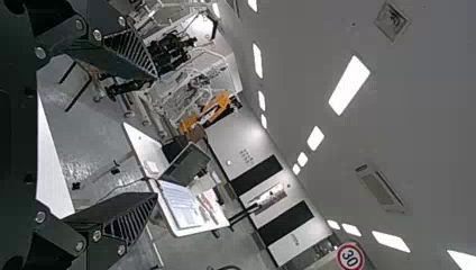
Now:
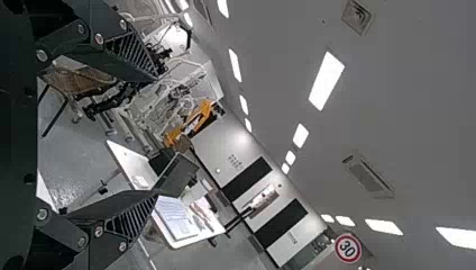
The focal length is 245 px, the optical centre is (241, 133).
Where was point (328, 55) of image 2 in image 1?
[354, 60]
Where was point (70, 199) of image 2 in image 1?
[84, 175]
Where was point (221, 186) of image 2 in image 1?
[230, 179]
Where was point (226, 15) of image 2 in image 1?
[254, 9]
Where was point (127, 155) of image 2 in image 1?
[141, 139]
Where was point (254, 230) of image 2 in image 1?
[257, 226]
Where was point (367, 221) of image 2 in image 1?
[374, 233]
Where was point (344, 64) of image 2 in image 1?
[370, 70]
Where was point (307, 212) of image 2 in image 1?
[313, 215]
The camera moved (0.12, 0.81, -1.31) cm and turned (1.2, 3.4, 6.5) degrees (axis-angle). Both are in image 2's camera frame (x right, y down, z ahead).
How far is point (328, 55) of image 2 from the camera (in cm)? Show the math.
In image 1: (354, 60)
Lens distortion: small
Without the rotation = (354, 60) rotated by (-1.2, -3.4, -6.5) degrees = (328, 56)
Disparity in y = 56 - 55 = 1 px, too small to triangulate
Depth by eye ≈ 273.8 cm
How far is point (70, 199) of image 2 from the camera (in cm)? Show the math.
In image 1: (84, 175)
Lens distortion: small
Without the rotation = (84, 175) rotated by (-1.2, -3.4, -6.5) degrees = (68, 201)
Disparity in x = 68 - 70 = -2 px, too small to triangulate
Depth by eye ≈ 183.7 cm
